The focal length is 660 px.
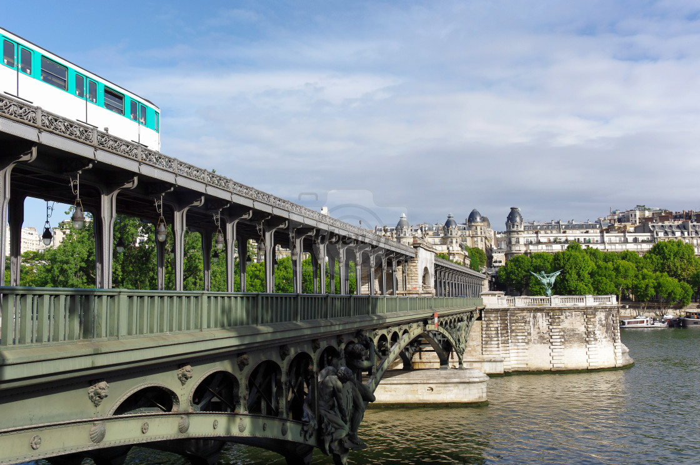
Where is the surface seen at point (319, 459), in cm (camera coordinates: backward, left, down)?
(-2788, 129, 963)

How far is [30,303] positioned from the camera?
9125mm

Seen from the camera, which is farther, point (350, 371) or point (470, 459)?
point (470, 459)

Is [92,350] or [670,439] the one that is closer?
[92,350]

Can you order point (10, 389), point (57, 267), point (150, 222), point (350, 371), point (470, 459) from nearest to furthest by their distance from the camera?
1. point (10, 389)
2. point (350, 371)
3. point (150, 222)
4. point (470, 459)
5. point (57, 267)

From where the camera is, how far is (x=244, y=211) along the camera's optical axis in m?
19.8

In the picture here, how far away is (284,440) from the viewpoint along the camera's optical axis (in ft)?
54.2

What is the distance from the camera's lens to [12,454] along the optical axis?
28.1ft

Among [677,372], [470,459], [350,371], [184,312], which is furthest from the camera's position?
[677,372]

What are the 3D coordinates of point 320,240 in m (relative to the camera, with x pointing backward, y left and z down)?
(-28.14, 1.27, 0.36)

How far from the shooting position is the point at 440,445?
31.0 meters

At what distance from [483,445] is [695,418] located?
13634 mm

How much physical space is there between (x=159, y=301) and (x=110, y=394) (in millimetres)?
2107

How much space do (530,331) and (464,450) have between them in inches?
1224

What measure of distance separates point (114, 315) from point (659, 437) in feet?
98.0

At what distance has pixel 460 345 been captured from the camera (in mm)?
48406

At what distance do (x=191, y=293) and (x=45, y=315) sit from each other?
3.91m

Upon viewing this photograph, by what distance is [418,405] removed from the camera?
40.2 meters

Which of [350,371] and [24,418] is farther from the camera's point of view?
[350,371]

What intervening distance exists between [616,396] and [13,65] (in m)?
40.6

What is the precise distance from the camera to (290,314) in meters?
17.7

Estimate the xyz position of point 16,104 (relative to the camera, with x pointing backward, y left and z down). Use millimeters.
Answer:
(-11148, 5667, -2183)

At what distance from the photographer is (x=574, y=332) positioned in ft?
195
